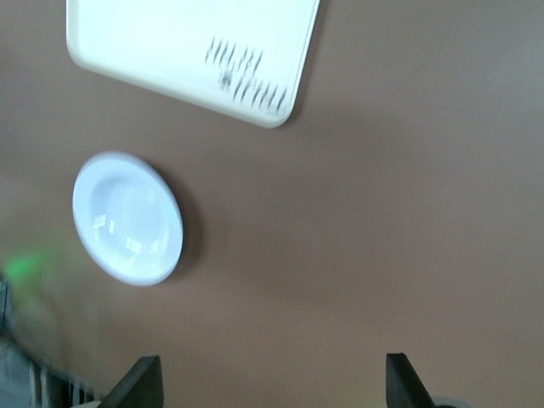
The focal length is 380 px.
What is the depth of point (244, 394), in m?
0.71
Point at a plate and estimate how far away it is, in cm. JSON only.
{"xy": [126, 212], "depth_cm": 65.4}
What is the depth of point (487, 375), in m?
0.54
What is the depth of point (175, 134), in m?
0.58
